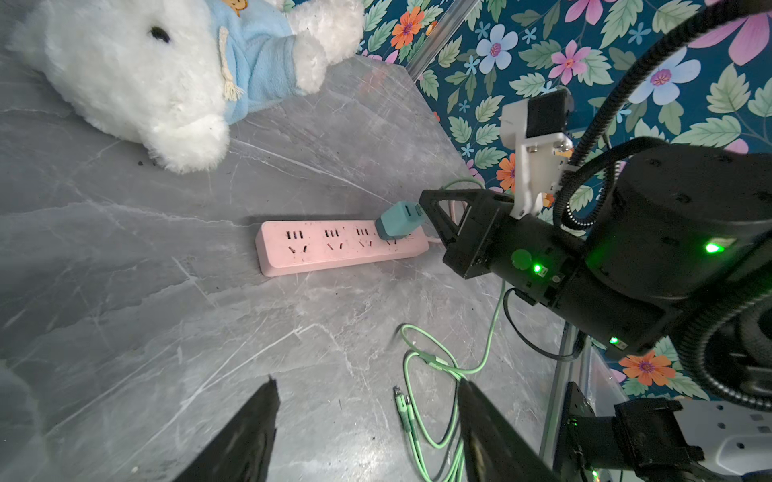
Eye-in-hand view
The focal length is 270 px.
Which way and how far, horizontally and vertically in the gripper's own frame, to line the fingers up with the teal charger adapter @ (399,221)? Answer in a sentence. Move the gripper 2.9 centimetres to the right and 3.0 centimetres down.
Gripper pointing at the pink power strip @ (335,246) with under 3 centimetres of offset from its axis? no
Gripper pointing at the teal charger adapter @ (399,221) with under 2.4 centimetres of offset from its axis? no
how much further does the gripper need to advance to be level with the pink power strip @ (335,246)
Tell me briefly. Approximately 18.8 centimetres.
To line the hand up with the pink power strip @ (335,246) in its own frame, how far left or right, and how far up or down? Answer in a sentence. The sideways and vertical offset from the gripper's axis to the pink power strip @ (335,246) is 4.0 centimetres to the left and 4.3 centimetres down.
